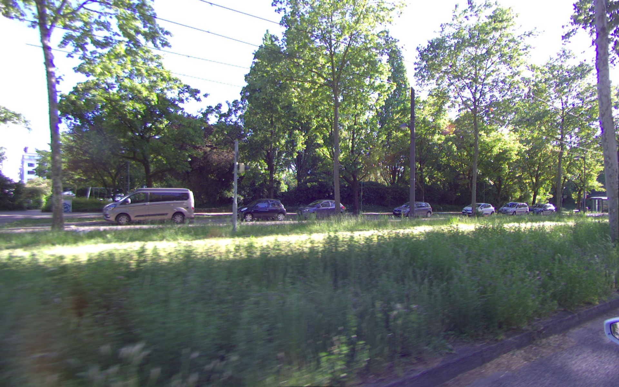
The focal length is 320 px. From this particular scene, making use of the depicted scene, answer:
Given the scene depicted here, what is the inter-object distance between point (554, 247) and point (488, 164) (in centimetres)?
3604

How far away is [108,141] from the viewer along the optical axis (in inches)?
771

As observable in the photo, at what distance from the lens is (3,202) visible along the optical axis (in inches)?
1049

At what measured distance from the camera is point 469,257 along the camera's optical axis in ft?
15.0

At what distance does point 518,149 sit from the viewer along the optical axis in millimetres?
38106

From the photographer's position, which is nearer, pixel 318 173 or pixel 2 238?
pixel 2 238

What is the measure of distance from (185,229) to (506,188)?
191ft

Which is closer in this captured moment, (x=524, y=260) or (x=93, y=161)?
(x=524, y=260)

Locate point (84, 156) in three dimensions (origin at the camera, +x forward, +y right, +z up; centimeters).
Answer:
(2860, -2048, 336)

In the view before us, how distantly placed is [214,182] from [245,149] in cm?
1363

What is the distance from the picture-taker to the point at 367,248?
534 centimetres

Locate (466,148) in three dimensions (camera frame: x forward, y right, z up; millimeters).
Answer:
(39606, 19367, 5637)

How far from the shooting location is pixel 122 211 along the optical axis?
18.1 meters

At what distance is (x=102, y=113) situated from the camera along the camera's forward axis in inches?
836

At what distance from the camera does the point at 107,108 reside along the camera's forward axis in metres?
20.8

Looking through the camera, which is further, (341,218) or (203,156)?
(203,156)

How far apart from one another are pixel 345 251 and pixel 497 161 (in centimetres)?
3979

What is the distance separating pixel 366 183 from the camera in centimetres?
4025

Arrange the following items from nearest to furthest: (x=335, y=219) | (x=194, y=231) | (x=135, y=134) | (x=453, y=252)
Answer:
(x=453, y=252)
(x=194, y=231)
(x=335, y=219)
(x=135, y=134)

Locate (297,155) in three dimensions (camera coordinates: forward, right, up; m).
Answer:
(38.40, -1.73, 4.65)

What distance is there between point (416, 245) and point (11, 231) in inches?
482

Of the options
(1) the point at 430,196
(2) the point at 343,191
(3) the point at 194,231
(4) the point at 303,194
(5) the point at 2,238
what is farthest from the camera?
(1) the point at 430,196

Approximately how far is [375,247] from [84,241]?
855 centimetres
